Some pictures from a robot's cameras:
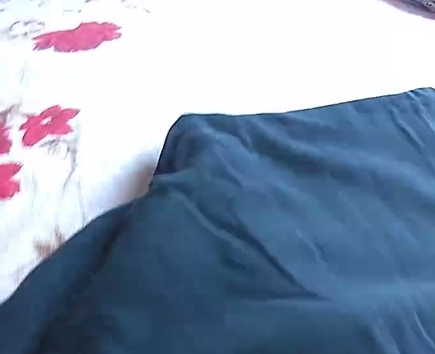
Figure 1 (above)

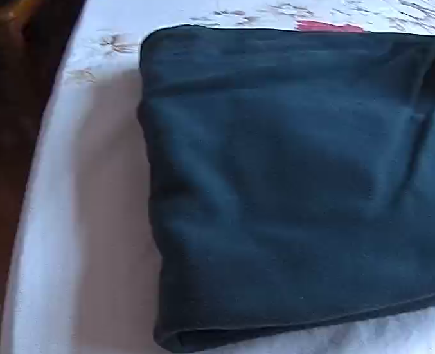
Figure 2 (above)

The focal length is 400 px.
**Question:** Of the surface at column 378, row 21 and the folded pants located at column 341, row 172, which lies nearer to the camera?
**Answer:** The folded pants located at column 341, row 172.

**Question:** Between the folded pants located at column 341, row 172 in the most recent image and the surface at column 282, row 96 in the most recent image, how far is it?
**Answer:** 0.067 m.

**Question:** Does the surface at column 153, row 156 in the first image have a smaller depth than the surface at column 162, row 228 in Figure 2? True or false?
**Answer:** False.

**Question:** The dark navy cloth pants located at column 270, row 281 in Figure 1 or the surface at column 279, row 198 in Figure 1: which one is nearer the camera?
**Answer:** The dark navy cloth pants located at column 270, row 281 in Figure 1.

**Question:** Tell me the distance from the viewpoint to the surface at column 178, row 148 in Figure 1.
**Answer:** 0.245 m.

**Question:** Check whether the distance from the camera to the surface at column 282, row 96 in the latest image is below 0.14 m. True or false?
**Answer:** False.

